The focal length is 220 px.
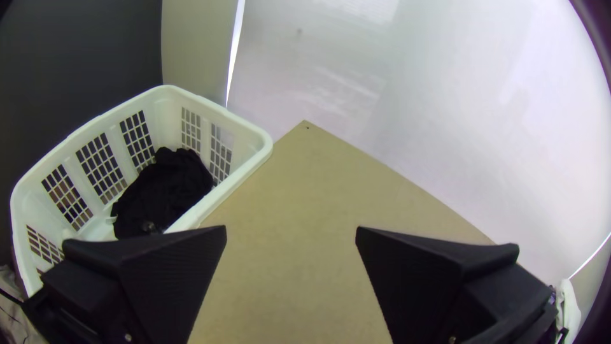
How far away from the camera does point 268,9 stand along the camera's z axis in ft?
1.676

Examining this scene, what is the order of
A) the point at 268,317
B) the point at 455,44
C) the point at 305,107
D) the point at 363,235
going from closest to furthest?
the point at 363,235 → the point at 268,317 → the point at 455,44 → the point at 305,107

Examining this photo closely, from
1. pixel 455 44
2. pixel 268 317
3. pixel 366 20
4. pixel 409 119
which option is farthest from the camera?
pixel 409 119

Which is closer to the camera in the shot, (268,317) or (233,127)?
(268,317)

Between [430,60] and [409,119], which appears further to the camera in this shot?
[409,119]

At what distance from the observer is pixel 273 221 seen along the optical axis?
319 millimetres

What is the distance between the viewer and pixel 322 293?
0.257m

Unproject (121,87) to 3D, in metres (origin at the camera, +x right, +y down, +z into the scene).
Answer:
(-0.860, -0.452, 0.809)

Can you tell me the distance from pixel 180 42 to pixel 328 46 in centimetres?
71.9

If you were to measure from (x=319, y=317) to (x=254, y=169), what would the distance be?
0.838ft

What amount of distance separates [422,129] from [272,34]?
503 millimetres

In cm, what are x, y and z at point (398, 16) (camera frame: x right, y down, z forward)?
(25.2, -37.1, 36.3)

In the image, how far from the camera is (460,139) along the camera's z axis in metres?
0.437

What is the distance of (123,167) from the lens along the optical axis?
1.617 ft

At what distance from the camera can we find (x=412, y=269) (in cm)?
6.1

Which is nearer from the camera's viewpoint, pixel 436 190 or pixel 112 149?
pixel 112 149

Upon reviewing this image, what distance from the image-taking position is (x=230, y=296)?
231mm

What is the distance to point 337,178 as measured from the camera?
1.352 ft

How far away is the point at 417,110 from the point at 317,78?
287mm

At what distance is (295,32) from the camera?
1.713ft

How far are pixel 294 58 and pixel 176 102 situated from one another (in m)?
0.356

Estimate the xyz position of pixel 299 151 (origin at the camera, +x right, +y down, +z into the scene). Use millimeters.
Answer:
(19, -49, 440)

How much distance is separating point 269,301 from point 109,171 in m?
0.540
